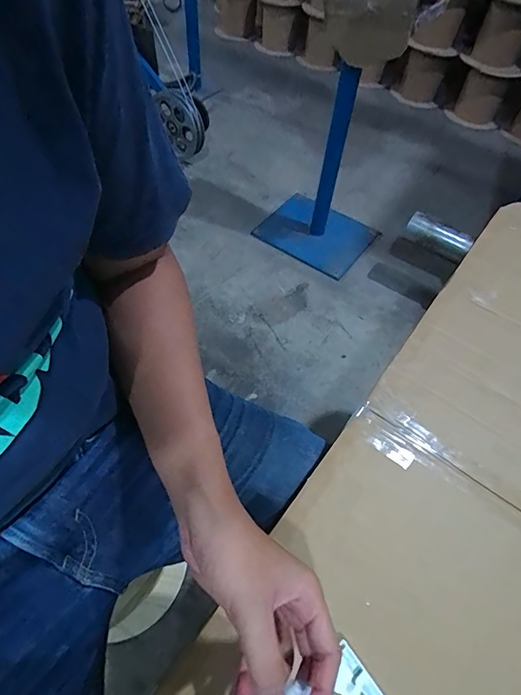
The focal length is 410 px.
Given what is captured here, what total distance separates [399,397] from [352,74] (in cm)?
113.5

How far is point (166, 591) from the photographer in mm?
1021

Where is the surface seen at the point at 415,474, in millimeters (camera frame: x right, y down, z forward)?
(181, 148, 479)

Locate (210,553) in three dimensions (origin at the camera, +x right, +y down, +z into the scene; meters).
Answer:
(-0.034, 0.140, 0.279)

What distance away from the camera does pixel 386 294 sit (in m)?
1.662

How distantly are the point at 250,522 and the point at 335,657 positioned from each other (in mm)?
105

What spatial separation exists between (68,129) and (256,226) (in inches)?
67.43

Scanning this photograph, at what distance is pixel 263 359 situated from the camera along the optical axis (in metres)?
1.455

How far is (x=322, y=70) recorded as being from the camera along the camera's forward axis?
7.607ft

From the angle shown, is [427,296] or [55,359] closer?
[55,359]

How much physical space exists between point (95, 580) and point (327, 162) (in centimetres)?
150.6

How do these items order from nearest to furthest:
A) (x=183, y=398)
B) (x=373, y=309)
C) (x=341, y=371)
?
(x=183, y=398)
(x=341, y=371)
(x=373, y=309)

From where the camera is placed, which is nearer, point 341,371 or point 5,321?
point 5,321

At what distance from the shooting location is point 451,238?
144.5 cm

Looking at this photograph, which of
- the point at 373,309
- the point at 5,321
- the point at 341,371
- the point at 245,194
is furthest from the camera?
the point at 245,194

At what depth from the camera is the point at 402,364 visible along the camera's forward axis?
563 millimetres

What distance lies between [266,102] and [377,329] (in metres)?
1.627

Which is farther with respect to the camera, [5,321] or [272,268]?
[272,268]

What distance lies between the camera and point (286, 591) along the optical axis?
29.1 cm

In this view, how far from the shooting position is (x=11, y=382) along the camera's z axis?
26.1 centimetres

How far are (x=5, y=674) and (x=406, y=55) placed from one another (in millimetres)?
2899

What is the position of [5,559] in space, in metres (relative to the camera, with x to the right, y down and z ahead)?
(-0.200, 0.166, 0.321)

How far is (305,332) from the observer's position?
1.497m
